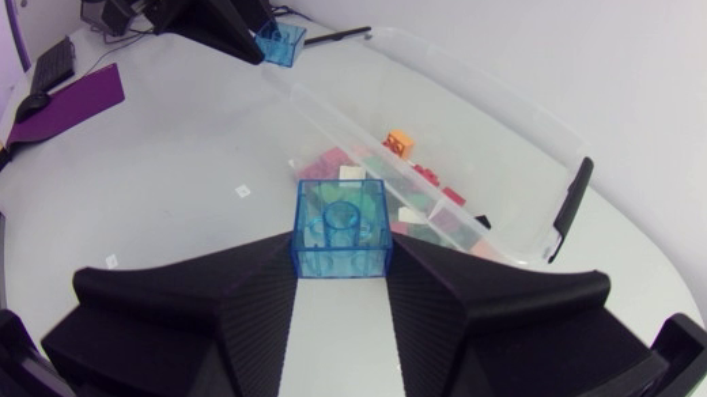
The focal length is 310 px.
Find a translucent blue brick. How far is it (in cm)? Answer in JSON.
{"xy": [341, 235], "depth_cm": 10.2}
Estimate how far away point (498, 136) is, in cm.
29.9
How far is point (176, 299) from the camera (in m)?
0.037
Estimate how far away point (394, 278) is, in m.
0.090
